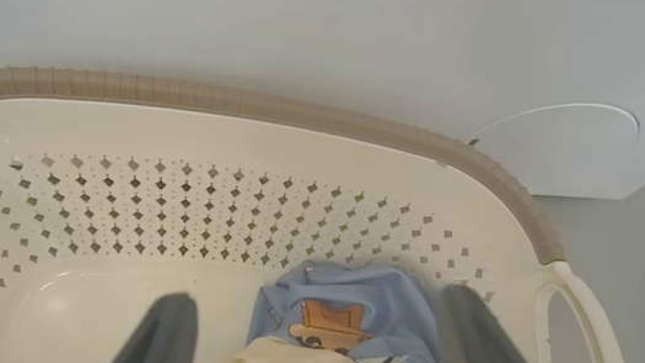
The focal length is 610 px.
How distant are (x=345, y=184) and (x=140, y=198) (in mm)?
103

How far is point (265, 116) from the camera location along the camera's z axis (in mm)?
265

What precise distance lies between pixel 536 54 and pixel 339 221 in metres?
0.129

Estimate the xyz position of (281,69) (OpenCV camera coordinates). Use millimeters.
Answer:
(-18, -49, 266)

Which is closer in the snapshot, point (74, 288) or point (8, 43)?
point (8, 43)

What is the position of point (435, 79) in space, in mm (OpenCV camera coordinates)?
(52, -47, 282)

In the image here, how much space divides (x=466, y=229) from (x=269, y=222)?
0.343 feet

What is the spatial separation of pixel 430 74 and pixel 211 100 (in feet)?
0.323

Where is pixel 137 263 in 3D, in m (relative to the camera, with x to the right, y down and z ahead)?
(-0.106, 0.047, 0.349)

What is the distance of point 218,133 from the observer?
27.0 cm

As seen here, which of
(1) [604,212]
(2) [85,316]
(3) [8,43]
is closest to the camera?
(3) [8,43]

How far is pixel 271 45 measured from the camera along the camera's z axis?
0.249 metres

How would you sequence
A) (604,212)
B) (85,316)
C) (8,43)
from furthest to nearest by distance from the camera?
(604,212) → (85,316) → (8,43)

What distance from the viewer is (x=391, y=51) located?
259mm

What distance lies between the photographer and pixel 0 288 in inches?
12.28

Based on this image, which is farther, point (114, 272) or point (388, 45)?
point (114, 272)

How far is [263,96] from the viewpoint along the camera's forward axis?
269 mm

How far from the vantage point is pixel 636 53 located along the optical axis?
0.886 feet

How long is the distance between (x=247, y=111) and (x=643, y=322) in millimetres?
324

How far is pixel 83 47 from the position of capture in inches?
9.57

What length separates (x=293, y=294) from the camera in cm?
33.2

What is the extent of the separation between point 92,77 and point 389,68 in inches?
4.95

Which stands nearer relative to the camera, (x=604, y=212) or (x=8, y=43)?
(x=8, y=43)
